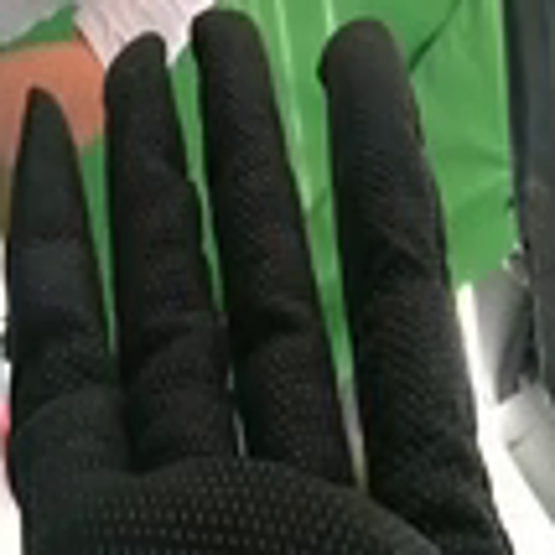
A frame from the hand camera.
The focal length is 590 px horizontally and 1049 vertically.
[request] Who's farther from the camera here, the spot at (521, 44) or the spot at (505, 303)?
[reply] The spot at (505, 303)
[request] Who's farther from the camera here, the spot at (500, 350) or the spot at (547, 220)?
[reply] The spot at (500, 350)
[request] Who's farther from the camera here, the spot at (547, 521) or the spot at (412, 49)?
[reply] The spot at (547, 521)
[request] Is the spot at (526, 116) at less than 1 m from the camera? Write 1 for yes and 0 for no.
[reply] 0
